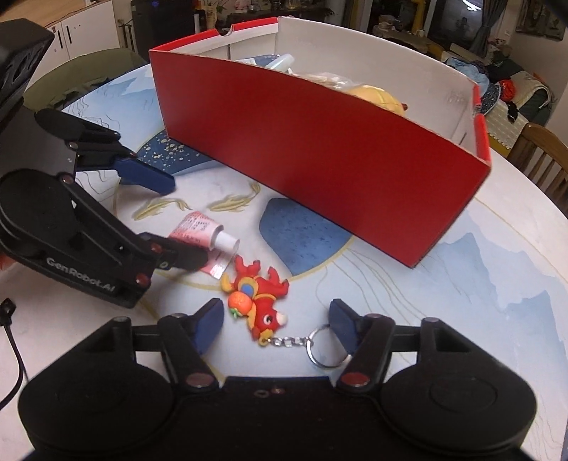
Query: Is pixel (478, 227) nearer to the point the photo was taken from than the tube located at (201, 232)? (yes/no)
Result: No
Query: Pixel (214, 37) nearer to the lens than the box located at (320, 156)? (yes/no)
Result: No
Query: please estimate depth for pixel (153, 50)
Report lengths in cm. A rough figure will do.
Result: 17 cm
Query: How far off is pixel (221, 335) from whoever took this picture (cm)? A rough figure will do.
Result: 15 cm
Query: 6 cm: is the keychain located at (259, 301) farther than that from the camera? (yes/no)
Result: Yes
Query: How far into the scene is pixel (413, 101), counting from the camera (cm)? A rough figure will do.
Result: 26 cm
